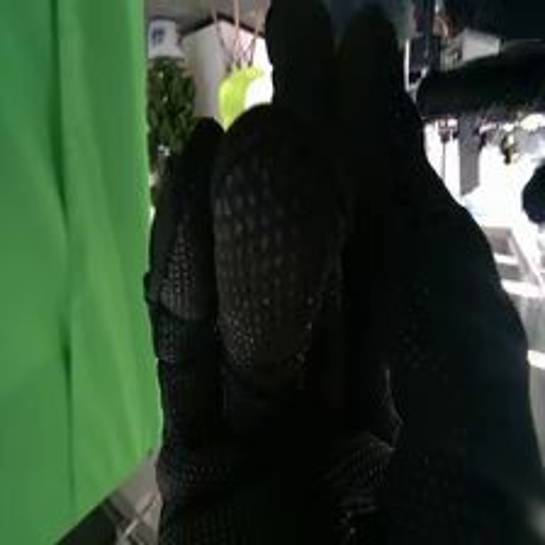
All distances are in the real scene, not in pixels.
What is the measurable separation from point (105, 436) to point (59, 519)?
195mm

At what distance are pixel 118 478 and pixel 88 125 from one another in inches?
29.63

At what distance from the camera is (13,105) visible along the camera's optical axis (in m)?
0.71

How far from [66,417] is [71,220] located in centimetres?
37.8

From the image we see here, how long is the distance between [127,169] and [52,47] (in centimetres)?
25.9

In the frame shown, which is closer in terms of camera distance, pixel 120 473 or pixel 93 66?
pixel 93 66

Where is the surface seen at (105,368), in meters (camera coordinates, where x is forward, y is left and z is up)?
(0.975, 0.604, -0.197)

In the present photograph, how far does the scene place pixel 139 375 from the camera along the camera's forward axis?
42.51 inches

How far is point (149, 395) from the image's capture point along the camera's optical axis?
1128mm

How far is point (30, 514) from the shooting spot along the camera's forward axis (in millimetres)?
886

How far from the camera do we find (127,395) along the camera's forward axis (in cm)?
105.2

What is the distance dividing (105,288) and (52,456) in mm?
351

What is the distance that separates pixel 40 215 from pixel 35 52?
0.25 meters

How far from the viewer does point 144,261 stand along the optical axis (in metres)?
1.02

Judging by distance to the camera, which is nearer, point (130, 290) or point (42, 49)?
point (42, 49)

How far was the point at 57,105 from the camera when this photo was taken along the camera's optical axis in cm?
77.3

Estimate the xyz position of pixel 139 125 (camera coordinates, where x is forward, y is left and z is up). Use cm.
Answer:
(94.4, 46.6, 28.2)

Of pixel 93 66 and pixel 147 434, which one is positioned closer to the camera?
pixel 93 66

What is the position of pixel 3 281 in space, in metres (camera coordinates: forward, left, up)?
(0.746, 0.740, -0.016)

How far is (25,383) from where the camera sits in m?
0.82

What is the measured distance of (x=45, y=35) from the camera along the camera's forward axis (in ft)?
2.43
